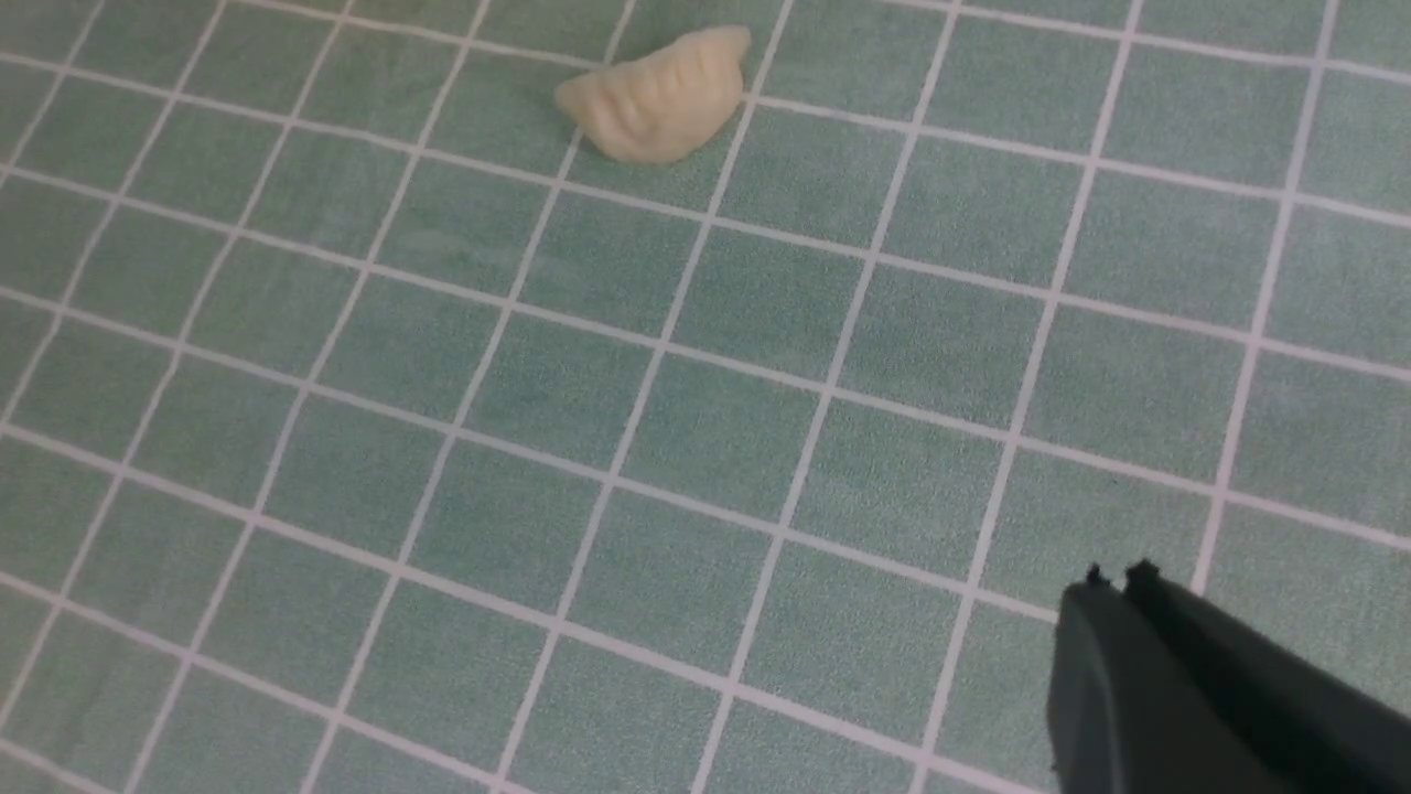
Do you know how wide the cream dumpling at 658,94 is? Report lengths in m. 0.030
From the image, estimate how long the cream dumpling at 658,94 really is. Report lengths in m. 0.050
